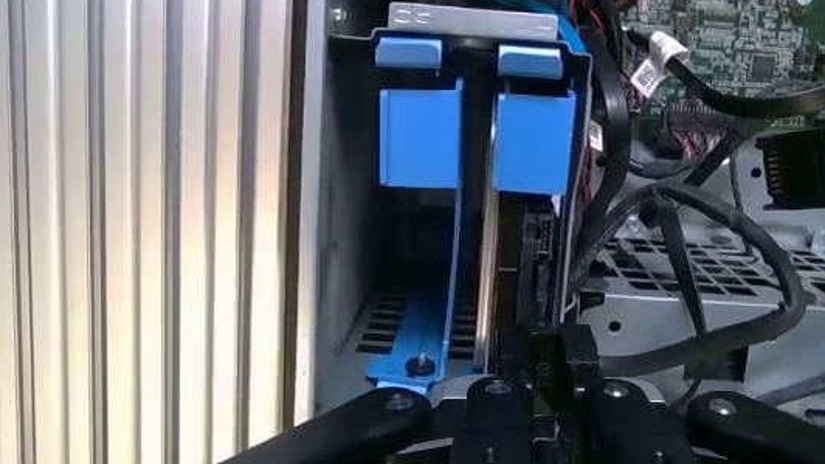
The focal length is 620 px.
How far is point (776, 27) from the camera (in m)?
0.294
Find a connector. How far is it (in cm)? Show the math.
Position in the image: (807, 163)
Edges: (800, 131), (810, 208)
Size in pixels = √((810 − 800)² + (208 − 131)²) = 78 px
Actual size ≈ 1.4 cm
Distance from the camera = focal length × actual size ÷ size in pixels = 620 × 1.4 ÷ 78 = 11.1 cm
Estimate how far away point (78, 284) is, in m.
0.323
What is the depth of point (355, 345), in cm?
22.1
